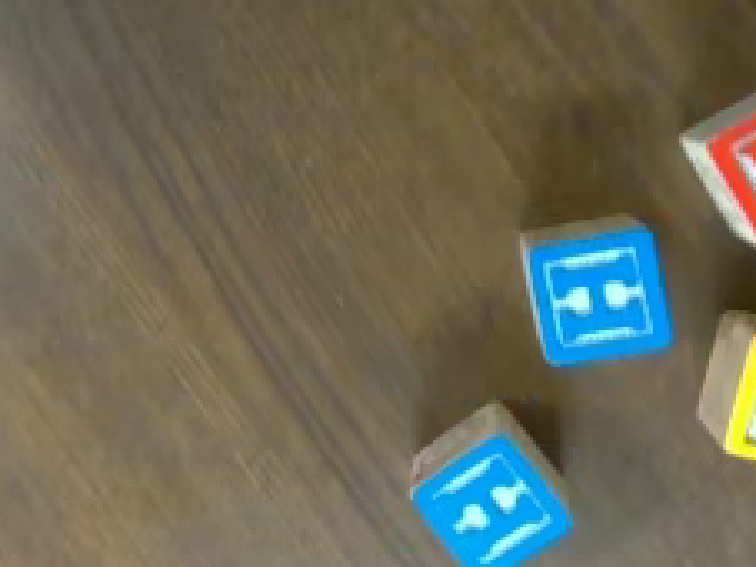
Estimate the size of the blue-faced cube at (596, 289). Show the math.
Physical size: about 3.4 cm
Edge pixels: (585, 225), (610, 360)
Apparent size = sqrt((610 - 585)^2 + (360 - 225)^2) = 137 px
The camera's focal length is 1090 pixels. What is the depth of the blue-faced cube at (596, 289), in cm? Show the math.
Distance = focal length * physical size / apparent size = 1090 * 3.4 / 137 = 27.1 cm
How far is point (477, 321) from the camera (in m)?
0.30
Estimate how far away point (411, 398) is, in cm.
30.6
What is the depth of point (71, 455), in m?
0.33
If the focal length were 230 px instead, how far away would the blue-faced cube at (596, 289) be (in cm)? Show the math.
Distance = focal length * physical size / apparent size = 230 * 3.4 / 137 = 5.7 cm
